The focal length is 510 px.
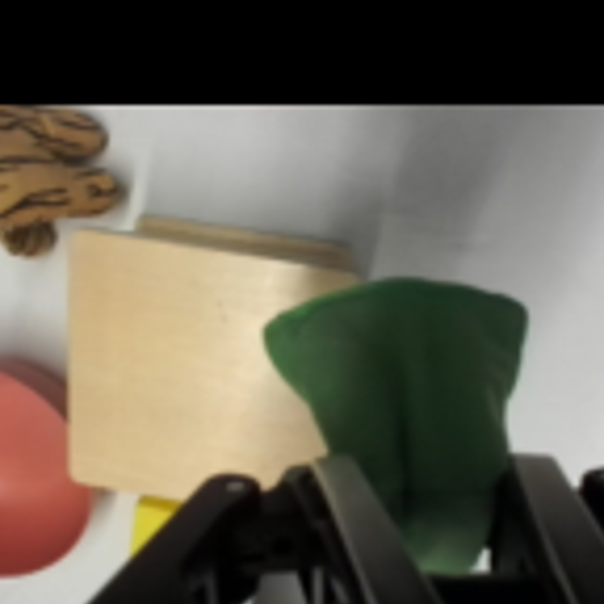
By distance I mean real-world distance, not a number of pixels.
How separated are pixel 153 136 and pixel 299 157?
98mm

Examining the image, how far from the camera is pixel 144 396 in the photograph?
0.910ft

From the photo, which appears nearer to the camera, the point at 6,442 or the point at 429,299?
the point at 429,299

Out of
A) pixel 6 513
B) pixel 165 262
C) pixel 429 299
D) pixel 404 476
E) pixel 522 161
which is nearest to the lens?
pixel 404 476

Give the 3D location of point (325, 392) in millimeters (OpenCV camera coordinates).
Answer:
(6, 24, 130)

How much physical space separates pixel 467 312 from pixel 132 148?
11.36 inches

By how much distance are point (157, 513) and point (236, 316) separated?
18.6 centimetres

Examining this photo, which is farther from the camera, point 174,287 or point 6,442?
point 6,442

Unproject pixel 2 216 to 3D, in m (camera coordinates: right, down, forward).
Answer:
(-0.173, -0.049, 0.299)

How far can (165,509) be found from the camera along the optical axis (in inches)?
13.92

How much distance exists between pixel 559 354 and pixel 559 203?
4.12 inches

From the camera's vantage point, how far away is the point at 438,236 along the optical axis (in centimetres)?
35.7

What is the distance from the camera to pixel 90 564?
0.417 metres

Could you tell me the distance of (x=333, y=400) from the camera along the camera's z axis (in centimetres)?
12.8

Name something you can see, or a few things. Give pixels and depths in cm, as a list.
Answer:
- wooden box (186, 371): 27.4 cm
- tiger-striped toy (23, 174): 30.1 cm
- green triangle (404, 404): 12.5 cm

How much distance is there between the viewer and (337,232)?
0.359 metres

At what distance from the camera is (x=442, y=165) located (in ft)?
1.148

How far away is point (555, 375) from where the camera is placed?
1.214 ft
